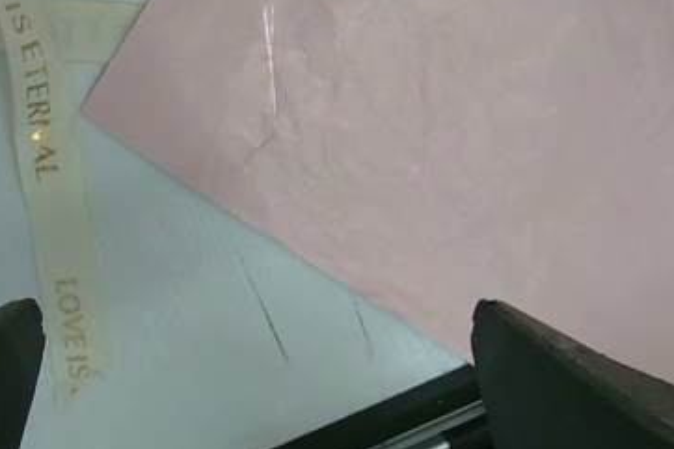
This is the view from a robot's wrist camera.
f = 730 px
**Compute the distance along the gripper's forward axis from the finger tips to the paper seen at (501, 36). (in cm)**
18.6 centimetres

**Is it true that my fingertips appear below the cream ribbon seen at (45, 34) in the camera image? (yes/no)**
yes

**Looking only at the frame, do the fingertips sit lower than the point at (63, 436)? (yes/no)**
no

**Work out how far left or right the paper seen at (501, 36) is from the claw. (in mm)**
right by 105 millimetres

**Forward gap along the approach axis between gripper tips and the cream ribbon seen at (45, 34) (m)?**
0.161 metres

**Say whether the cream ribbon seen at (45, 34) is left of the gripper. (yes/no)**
yes

